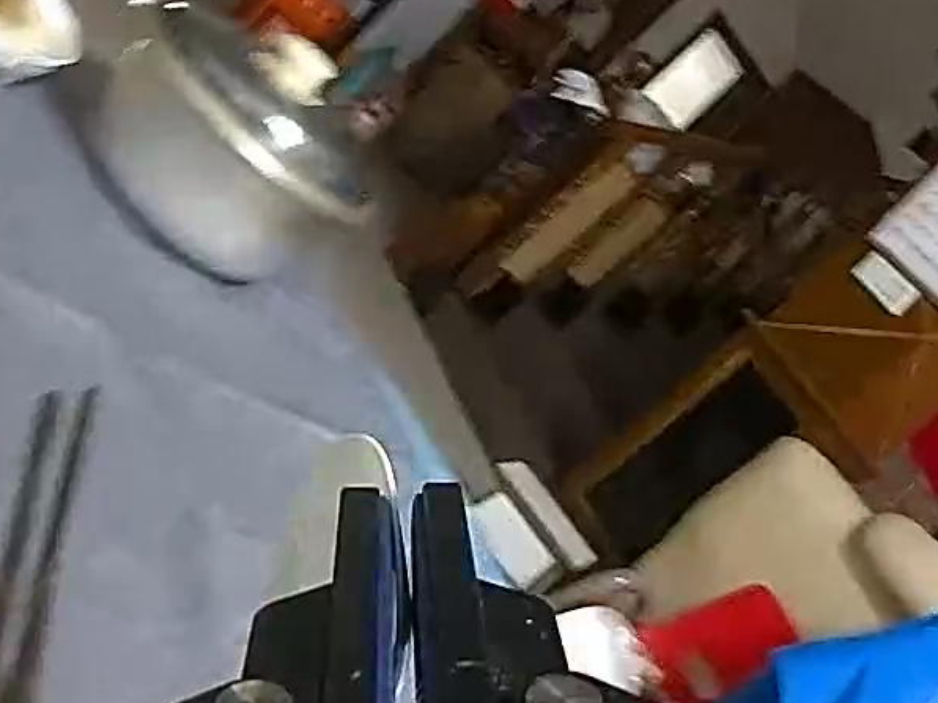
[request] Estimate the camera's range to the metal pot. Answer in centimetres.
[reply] 56.5 cm
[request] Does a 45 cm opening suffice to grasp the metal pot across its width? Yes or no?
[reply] yes
